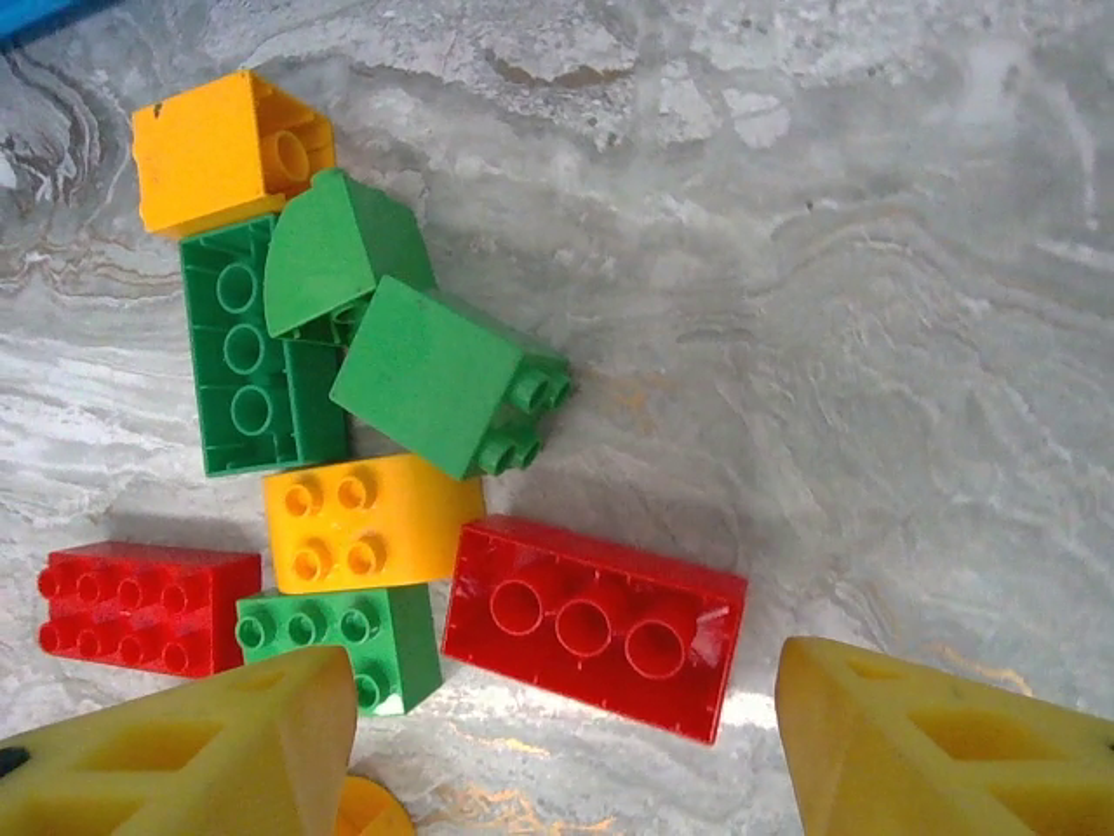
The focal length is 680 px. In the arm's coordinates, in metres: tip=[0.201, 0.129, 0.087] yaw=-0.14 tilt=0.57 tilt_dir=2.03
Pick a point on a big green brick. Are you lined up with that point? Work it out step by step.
Big green brick: at (458, 387)
Where the gripper would land: (655, 586)
Error right in the image ≈ -0.039 m
Error up in the image ≈ 0.044 m
Image right, in the arm's axes = (cos(yaw), sin(yaw)) = (cos(-0.14), sin(-0.14)) = (0.990, -0.140)
Image up, in the arm's axes = (-sin(yaw), cos(yaw)) = (0.140, 0.990)
Move = error right × image right + error up × image up = -0.039 × (0.990, -0.140) + 0.044 × (0.140, 0.990) = (-0.032, 0.049) m
Target = tip + move = (0.201, 0.129) + (-0.032, 0.049) = (0.169, 0.178) m
Length of the move = √((-0.032)² + 0.049²) = 0.059 m
Lined up (within 0.02 m)? 0.059 ≥ 0.02, so no
